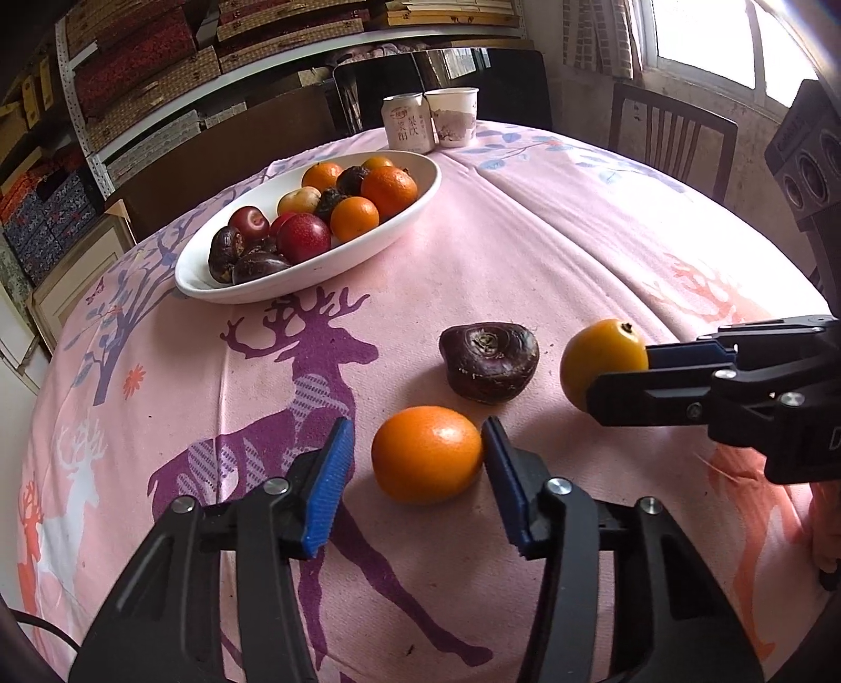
Is the orange near column 427, row 449 down or up from the paper cup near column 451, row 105 as it appears in the image?
down
Work out the camera-relative left/right, up/down and forward/back move that takes the paper cup near column 451, row 105 to the spot where the white bowl near column 419, row 164 is.
left: 42 mm, down: 137 mm and back: 55 mm
Quick check: is the dark brown fruit near column 489, row 359 more than 19 mm wide? True or false?
true
Does the orange near column 427, row 449 have a width smaller than 19 mm? True or false?
false
The dark brown fruit near column 489, row 359 is fixed. To meet it, should the paper cup go farther from the camera or closer to the camera? Reply with one of those two words.
closer
Imagine the robot picked up the orange near column 427, row 449 and placed it at the white bowl near column 419, row 164. Would it have moved the object closer to the camera or farther from the camera?
farther
Looking at the frame, which way is the dark brown fruit near column 489, row 359 from the paper cup, up or down?
down
